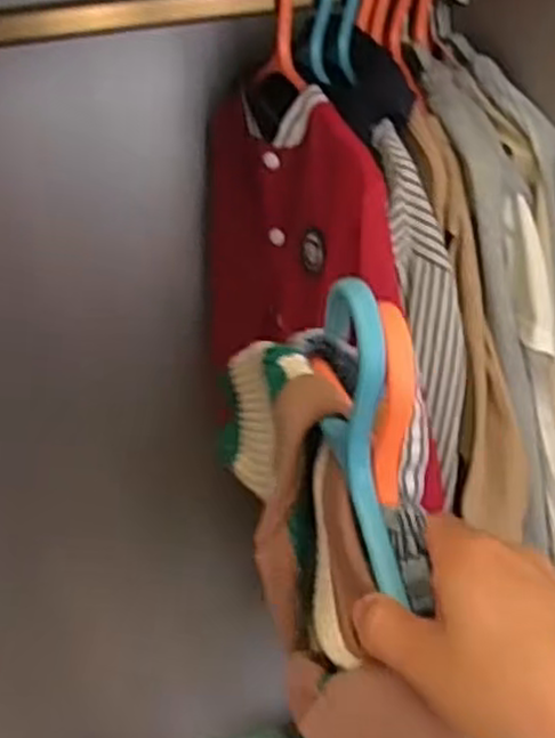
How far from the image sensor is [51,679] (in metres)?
1.412

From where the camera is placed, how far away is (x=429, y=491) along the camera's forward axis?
2.664 feet

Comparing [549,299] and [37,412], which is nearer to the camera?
[549,299]

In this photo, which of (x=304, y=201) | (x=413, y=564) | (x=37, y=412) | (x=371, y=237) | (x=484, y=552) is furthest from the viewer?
(x=37, y=412)

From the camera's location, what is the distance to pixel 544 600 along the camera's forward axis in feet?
1.045

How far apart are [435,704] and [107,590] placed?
118.0cm

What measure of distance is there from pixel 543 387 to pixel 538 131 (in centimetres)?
25.2

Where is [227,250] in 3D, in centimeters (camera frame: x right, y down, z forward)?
(-6.7, -16.4, 116.4)

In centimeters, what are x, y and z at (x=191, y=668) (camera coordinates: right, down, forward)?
(-14.7, 51.9, 144.6)

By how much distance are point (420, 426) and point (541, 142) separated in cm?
29.4

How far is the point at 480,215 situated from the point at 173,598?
929 mm

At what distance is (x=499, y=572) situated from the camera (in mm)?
327

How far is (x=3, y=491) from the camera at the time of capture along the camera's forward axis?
135.0 centimetres

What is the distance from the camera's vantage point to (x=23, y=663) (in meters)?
1.395

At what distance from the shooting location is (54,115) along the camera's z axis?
3.955 feet

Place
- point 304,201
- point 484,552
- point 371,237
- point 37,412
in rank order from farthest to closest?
point 37,412, point 304,201, point 371,237, point 484,552

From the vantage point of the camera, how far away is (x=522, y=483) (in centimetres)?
83.6

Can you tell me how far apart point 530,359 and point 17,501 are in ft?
2.887

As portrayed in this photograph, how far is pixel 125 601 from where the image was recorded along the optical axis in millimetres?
1438

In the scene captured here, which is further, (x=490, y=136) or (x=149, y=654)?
(x=149, y=654)

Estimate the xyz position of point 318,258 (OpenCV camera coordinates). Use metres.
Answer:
(0.043, -0.114, 0.864)

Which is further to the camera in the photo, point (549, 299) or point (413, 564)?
point (549, 299)

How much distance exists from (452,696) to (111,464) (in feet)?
3.716
